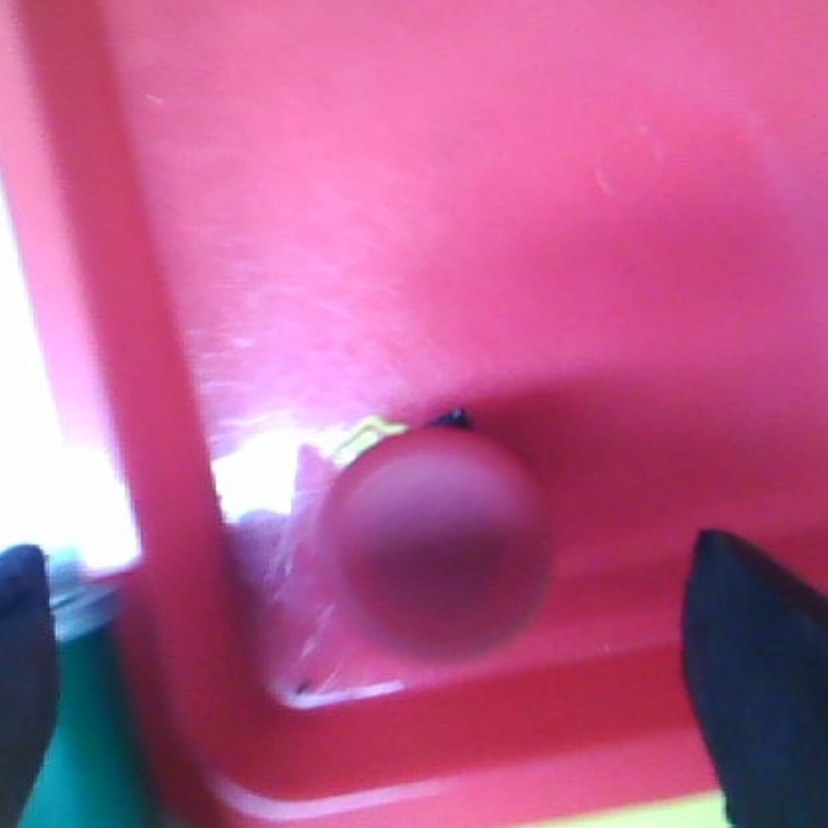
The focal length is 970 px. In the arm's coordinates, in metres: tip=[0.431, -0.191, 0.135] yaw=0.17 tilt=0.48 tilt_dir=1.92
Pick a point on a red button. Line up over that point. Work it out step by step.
Red button: at (438, 545)
Going straight down, the gripper lands at: (411, 575)
Gap right in the picture ≈ 0.005 m
Gap up in the picture ≈ 0.004 m
Picture right, in the arm's axes = (cos(yaw), sin(yaw)) = (cos(0.17), sin(0.17)) = (0.986, 0.169)
Picture up, in the arm's axes = (-sin(yaw), cos(yaw)) = (-0.169, 0.986)
Move = gap right × picture right + gap up × picture up = 0.005 × (0.986, 0.169) + 0.004 × (-0.169, 0.986) = (0.004, 0.005) m
Target = tip + move = (0.431, -0.191) + (0.004, 0.005) = (0.435, -0.186) m
Length of the move = √(0.004² + 0.005²) = 0.006 m
Already lined up (within 0.02 m)? 0.006 < 0.02, so yes
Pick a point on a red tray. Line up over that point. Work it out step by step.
Red tray: at (531, 153)
Going straight down, the gripper lands at: (411, 575)
Gap right in the picture ≈ 0.026 m
Gap up in the picture ≈ 0.088 m
Picture right, in the arm's axes = (cos(yaw), sin(yaw)) = (cos(0.17), sin(0.17)) = (0.986, 0.169)
Picture up, in the arm's axes = (-sin(yaw), cos(yaw)) = (-0.169, 0.986)
Move = gap right × picture right + gap up × picture up = 0.026 × (0.986, 0.169) + 0.088 × (-0.169, 0.986) = (0.011, 0.091) m
Target = tip + move = (0.431, -0.191) + (0.011, 0.091) = (0.442, -0.100) m
Length of the move = √(0.011² + 0.091²) = 0.092 m
Already lined up (within 0.02 m)? 0.092 ≥ 0.02, so no
